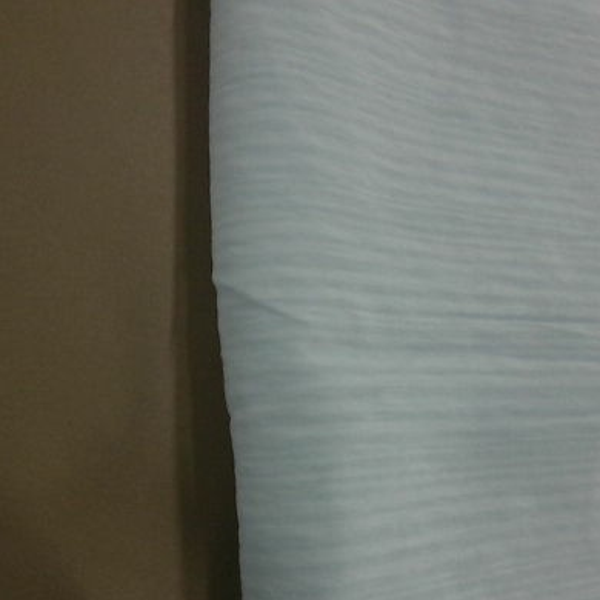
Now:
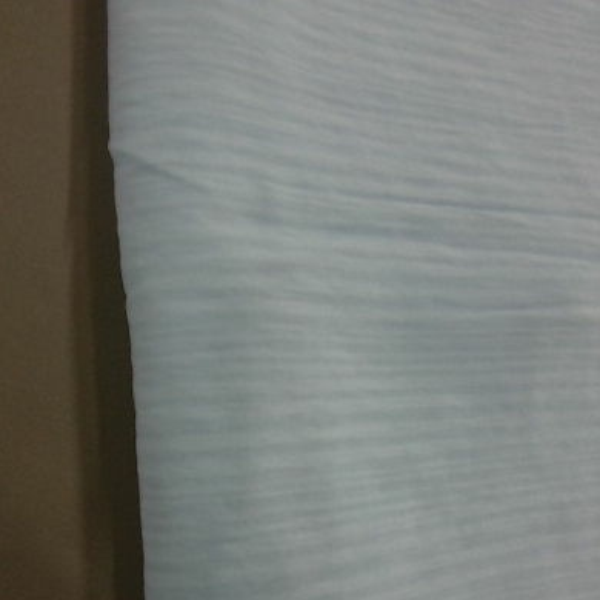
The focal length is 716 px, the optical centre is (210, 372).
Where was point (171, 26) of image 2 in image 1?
[270, 171]
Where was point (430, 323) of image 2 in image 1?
[499, 432]
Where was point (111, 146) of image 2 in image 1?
[216, 279]
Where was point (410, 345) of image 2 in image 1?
[482, 453]
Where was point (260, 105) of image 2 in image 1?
[348, 238]
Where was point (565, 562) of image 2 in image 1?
out of view
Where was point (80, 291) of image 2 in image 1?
[189, 414]
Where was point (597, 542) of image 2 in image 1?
out of view
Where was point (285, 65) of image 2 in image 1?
[368, 198]
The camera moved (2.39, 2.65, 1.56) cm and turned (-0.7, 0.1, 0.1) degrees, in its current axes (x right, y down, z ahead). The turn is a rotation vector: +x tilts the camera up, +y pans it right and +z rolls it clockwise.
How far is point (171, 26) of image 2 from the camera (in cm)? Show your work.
Match in image 1: (270, 171)
Lens distortion: small
With the camera's turn undone = (270, 171) rotated by (0.7, -0.1, -0.1) degrees = (269, 161)
Disparity in y = 161 - 26 = 135 px
Pixels from centre = 161 - 372 = -211 px
Depth = (focal length × move down - pixels from centre × move ahead) / disparity = (716 × 2.65 - (-211) × 1.56) / 135 = (1897.4 - (-329.16)) / 135 = 2226.56 / 135 = 16.5 cm
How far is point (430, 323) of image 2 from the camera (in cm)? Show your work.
Match in image 1: (499, 432)
Lens distortion: small
With the camera's turn undone = (499, 432) rotated by (0.7, -0.1, -0.1) degrees = (497, 423)
Disparity in y = 423 - 323 = 100 px
Pixels from centre = 423 - 372 = 51 px
Depth = (focal length × move down - pixels from centre × move ahead) / disparity = (716 × 2.65 - 51 × 1.56) / 100 = (1897.4 - 79.56) / 100 = 1817.84 / 100 = 18.2 cm
